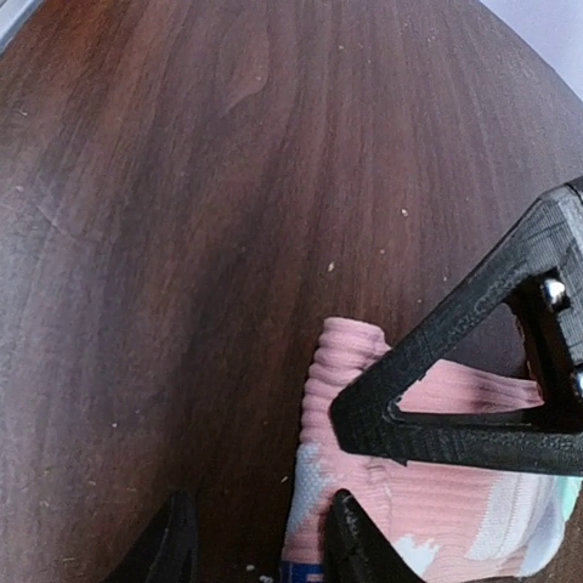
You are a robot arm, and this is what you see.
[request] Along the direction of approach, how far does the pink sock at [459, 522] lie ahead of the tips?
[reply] I'd say 6 mm.
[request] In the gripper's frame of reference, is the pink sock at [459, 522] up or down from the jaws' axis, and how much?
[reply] It's 26 mm down in the gripper's frame.
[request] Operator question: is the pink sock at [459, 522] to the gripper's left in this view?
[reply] No
